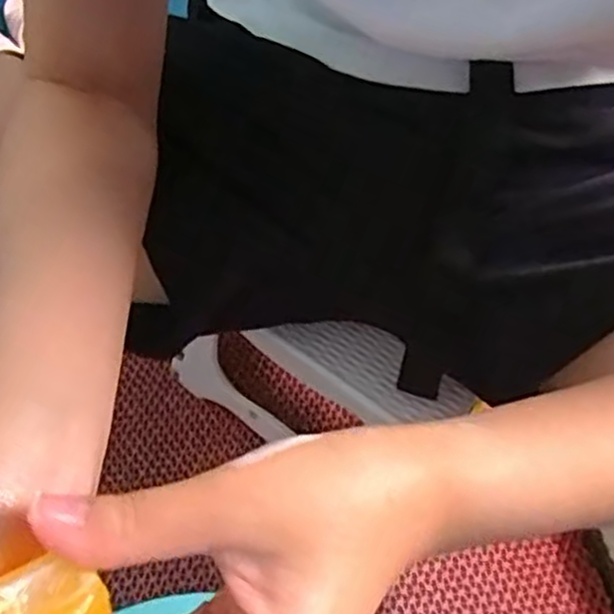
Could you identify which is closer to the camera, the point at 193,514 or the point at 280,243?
the point at 193,514

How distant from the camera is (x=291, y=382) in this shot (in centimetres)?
69.9

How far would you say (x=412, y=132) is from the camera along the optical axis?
38.0 centimetres

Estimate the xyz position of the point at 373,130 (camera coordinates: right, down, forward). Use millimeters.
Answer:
(34, -94, 388)

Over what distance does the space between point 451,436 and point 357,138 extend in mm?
207

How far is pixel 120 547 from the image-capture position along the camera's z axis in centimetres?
18.6

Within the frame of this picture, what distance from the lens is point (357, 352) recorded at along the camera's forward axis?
506mm

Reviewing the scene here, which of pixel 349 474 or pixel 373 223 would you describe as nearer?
pixel 349 474

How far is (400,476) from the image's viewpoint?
0.698 ft

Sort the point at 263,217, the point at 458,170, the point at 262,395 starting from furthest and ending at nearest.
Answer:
the point at 262,395 > the point at 263,217 > the point at 458,170

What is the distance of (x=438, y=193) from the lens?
38.6cm

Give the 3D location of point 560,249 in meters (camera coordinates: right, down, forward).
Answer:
(0.128, -0.031, 0.396)

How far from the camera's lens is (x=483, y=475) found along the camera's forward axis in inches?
8.81

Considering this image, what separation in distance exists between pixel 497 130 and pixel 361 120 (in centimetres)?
6.8

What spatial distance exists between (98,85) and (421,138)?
0.165 m

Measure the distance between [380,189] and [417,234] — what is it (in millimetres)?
31

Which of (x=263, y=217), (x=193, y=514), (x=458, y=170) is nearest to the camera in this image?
(x=193, y=514)

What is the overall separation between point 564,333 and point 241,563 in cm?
25.8

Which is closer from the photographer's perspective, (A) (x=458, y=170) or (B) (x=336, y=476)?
(B) (x=336, y=476)

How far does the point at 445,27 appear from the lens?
251 mm

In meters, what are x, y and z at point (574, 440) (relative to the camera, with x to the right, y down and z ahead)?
(0.080, 0.039, 0.240)

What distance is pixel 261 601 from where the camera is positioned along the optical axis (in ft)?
0.622

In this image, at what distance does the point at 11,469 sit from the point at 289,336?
0.329 m
